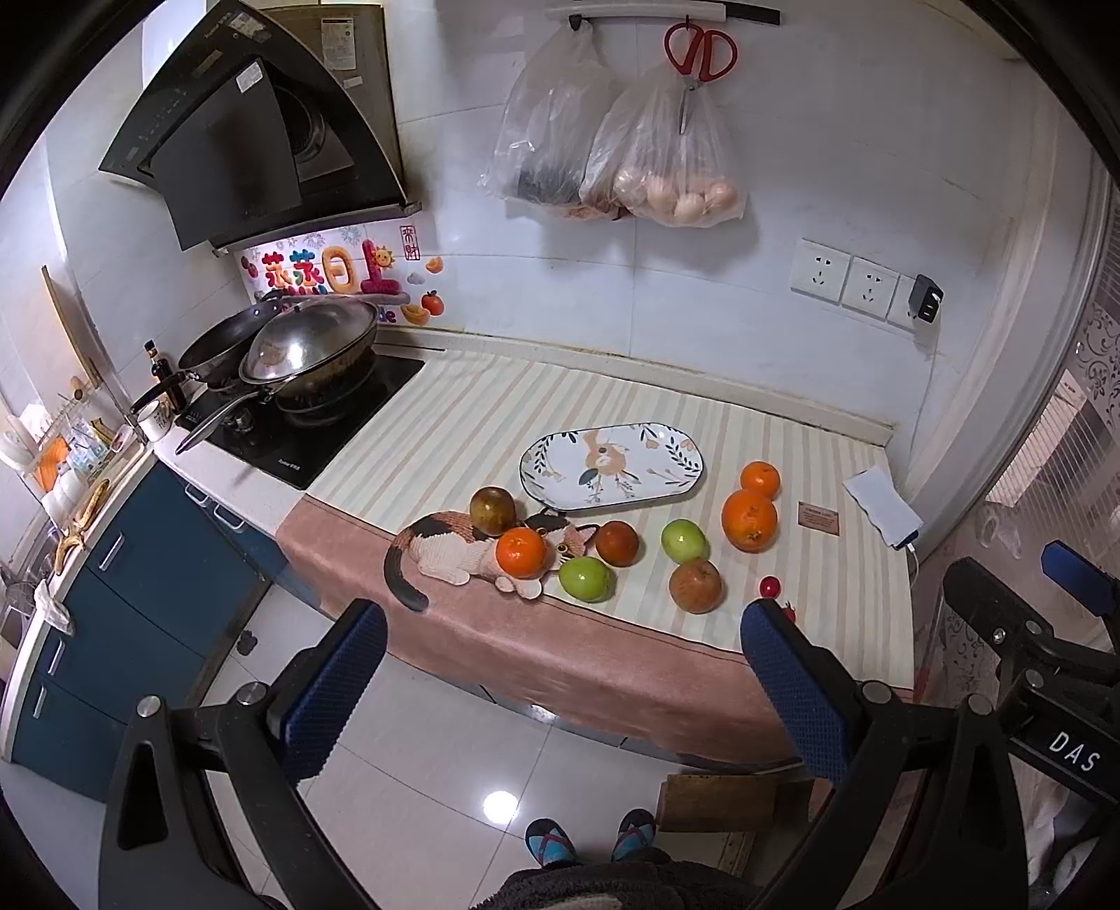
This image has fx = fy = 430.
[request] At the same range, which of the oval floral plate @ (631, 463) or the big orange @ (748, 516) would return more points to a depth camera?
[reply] the oval floral plate
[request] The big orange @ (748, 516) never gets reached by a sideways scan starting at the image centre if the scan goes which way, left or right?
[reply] left
